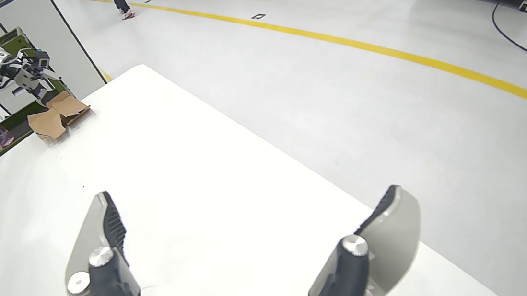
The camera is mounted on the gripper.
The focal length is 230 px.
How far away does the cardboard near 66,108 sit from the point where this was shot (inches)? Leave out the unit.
23.8
